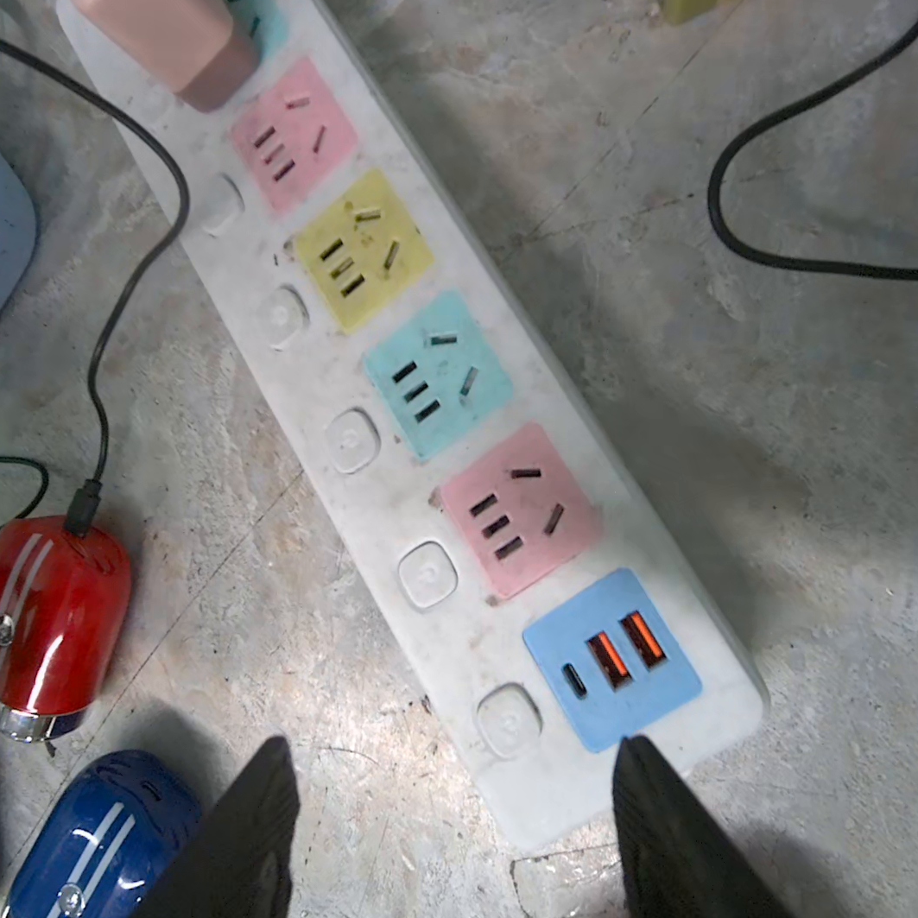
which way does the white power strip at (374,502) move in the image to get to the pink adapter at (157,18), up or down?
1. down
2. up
2. up
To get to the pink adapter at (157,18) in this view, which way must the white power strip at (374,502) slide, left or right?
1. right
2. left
2. left
